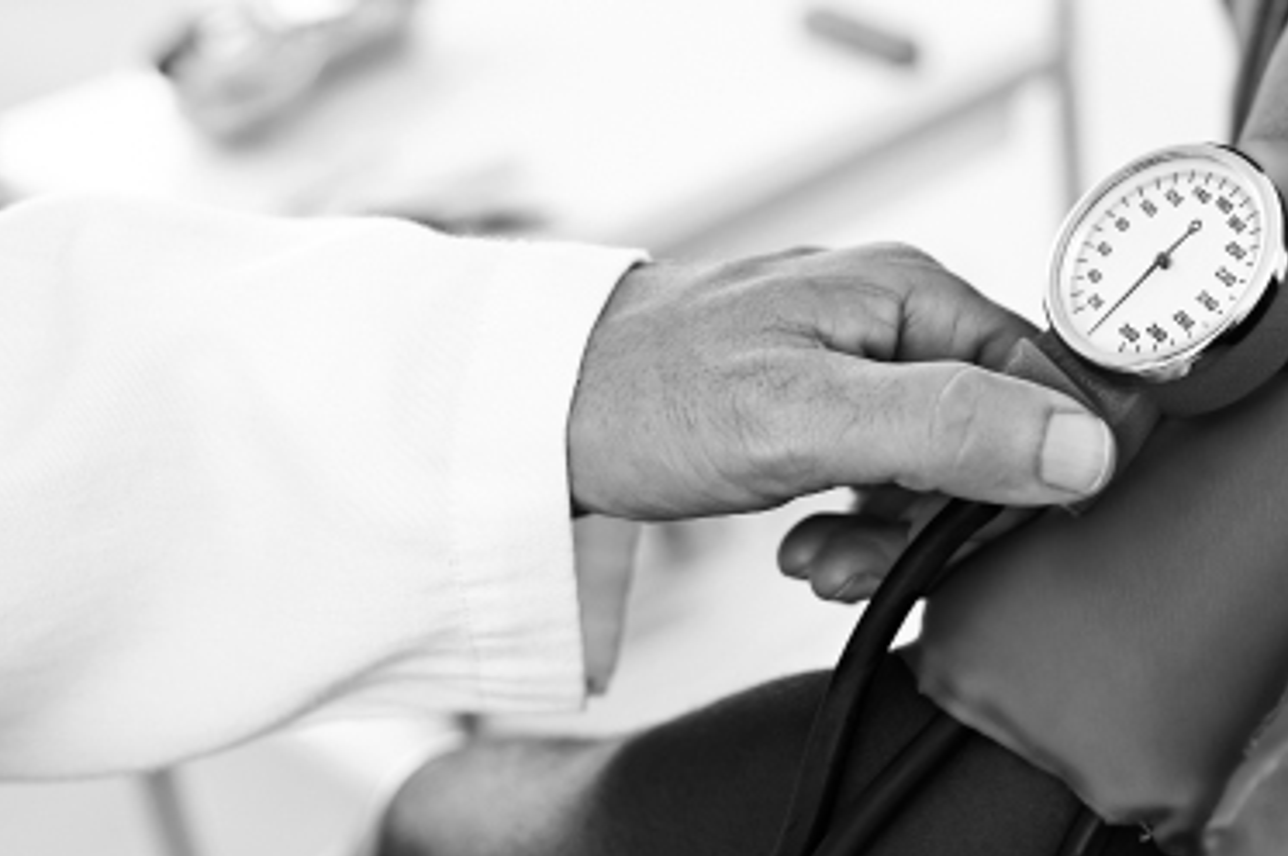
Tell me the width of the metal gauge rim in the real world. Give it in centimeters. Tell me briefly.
About 5.9 cm, judging by the image.
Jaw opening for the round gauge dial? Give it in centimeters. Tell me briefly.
Somewhere near 6.1 cm.
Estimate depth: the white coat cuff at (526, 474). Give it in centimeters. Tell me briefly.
Roughly 77.5 cm from the viewpoint.
